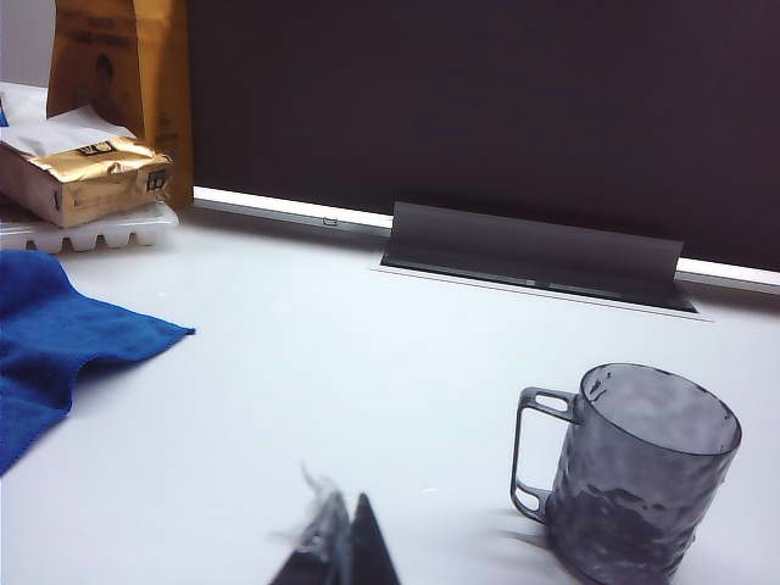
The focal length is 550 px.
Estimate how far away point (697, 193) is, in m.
0.695
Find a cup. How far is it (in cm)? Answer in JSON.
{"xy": [635, 477], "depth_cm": 25.6}
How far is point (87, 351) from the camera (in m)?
0.419
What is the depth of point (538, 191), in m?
0.720
